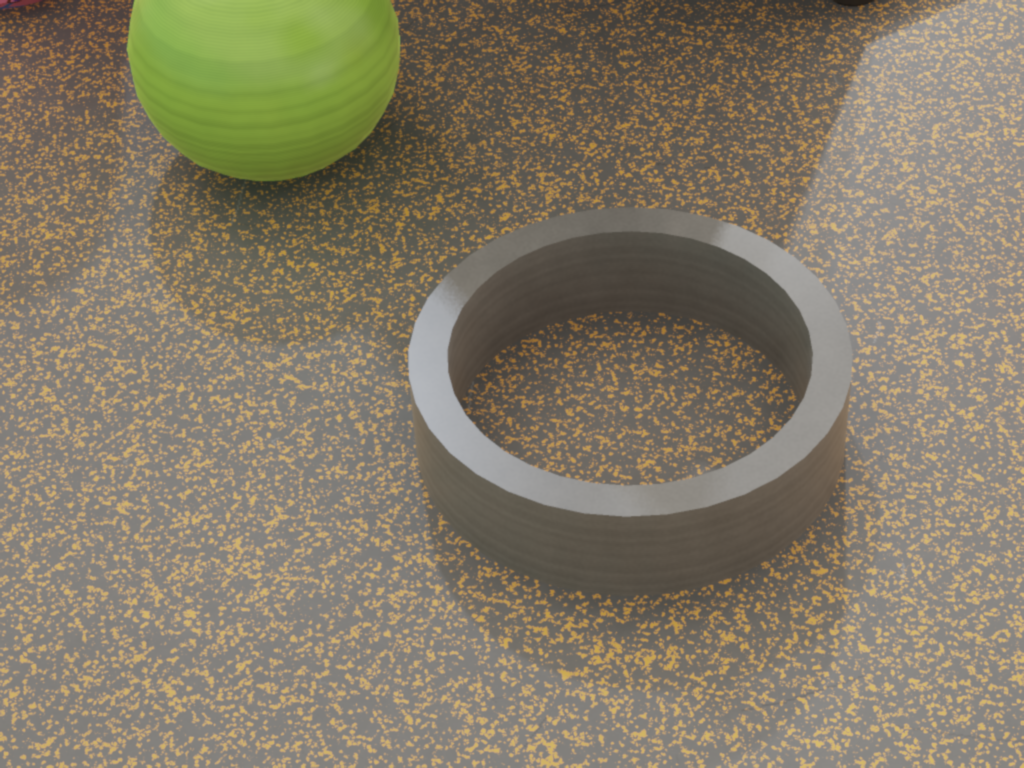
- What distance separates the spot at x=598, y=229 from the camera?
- about 0.505 meters
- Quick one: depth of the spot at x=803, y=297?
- about 0.487 meters
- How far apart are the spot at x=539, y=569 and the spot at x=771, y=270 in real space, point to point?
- about 0.085 meters
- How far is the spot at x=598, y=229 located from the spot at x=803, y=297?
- about 0.049 meters
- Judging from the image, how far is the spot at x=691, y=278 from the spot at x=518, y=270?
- about 0.039 meters
